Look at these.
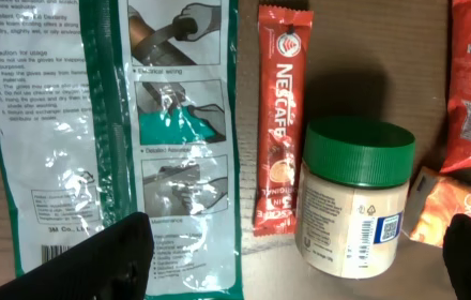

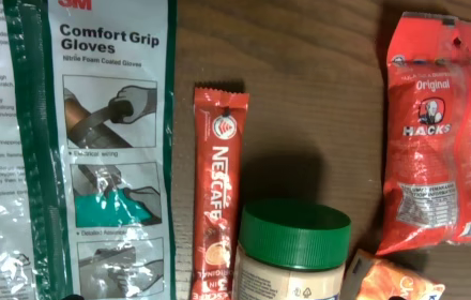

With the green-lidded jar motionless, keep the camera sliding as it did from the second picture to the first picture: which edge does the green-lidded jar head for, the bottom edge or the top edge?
the top edge
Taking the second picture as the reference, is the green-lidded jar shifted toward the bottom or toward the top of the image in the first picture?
toward the top
